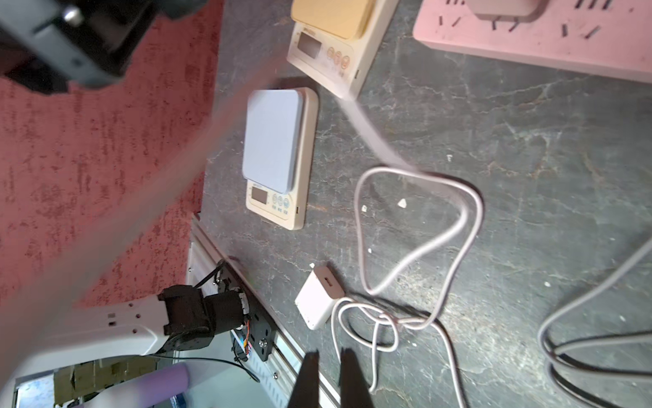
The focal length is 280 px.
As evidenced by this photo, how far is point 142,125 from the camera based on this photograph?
0.584 metres

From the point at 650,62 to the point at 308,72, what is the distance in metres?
0.295

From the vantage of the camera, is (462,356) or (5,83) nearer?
(462,356)

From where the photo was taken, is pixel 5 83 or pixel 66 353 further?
pixel 5 83

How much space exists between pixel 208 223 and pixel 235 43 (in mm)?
358

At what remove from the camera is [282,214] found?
39.9 cm

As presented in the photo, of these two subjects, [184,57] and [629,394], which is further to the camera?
[184,57]

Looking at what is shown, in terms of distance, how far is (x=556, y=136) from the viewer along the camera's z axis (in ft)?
0.646

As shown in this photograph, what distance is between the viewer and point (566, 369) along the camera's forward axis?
0.188m

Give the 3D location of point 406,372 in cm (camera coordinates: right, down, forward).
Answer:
(8.0, 15.7, 28.1)

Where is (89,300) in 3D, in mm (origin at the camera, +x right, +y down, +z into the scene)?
(-538, 205, 628)

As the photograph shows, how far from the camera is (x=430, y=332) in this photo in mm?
263

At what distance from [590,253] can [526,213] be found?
4.2 centimetres

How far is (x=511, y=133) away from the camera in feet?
0.710

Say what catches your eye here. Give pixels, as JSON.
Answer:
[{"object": "grey cable", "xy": [645, 250]}, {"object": "tangled white cable", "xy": [477, 207]}]

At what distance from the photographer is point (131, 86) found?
1.809 feet

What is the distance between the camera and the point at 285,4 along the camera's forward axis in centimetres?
42.2

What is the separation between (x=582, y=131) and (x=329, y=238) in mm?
251
